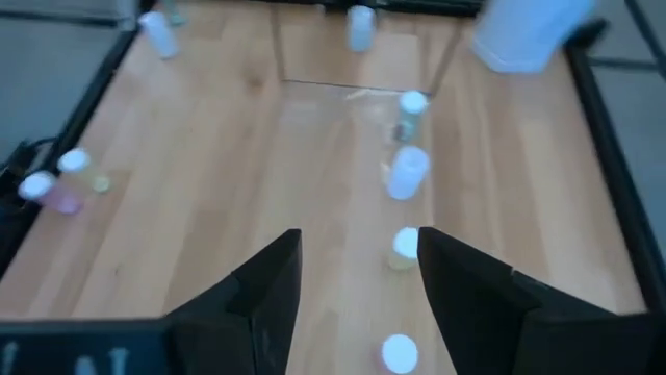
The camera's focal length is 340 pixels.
How far sideways must you move the gripper to be aligned with the pink bottle located at <40, 188>?
Answer:
32.8 cm to the left
Please estimate how far the pink bottle located at <40, 188> lies ahead of the gripper tips along its pointing axis.
Answer:
23.9 cm
